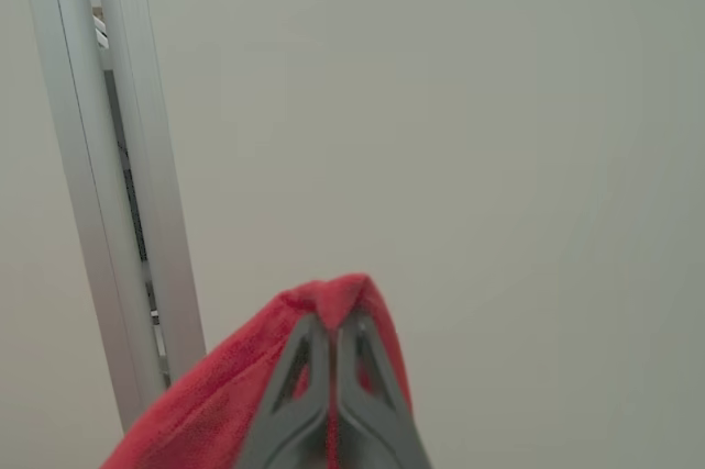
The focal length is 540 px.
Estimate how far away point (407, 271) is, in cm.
40.1
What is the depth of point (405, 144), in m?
0.379
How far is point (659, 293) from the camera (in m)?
0.409
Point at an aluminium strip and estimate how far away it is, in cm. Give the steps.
Position in the image: (106, 171)
Endpoints: (57, 136), (166, 116)
Span in pixels = sqrt((166 - 57)^2 + (136 - 116)^2) = 111 px
Actual span ≈ 7.4 cm
Distance from the camera = focal length * actual span / span in pixels = 540 * 7.4 / 111 = 36.0 cm
